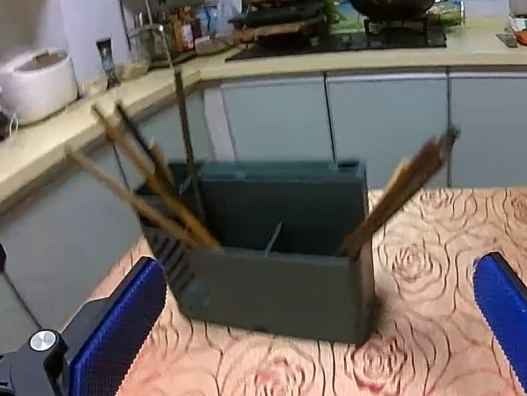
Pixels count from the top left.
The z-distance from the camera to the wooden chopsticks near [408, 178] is 22.2 centimeters.
